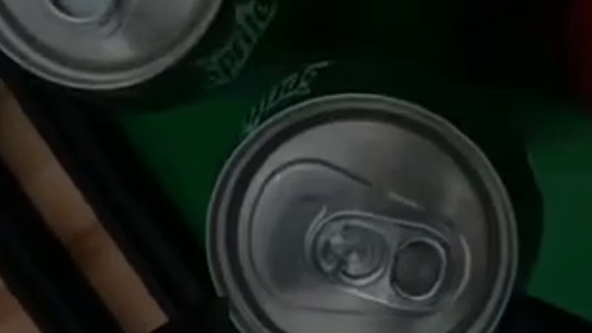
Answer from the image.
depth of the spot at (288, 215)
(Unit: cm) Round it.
About 11 centimetres.
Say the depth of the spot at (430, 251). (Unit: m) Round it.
About 0.10 metres.
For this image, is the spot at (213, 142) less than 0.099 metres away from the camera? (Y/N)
N.
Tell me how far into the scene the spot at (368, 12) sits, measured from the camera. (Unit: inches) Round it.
About 9 inches.
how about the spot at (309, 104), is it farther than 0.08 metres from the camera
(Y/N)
Y.
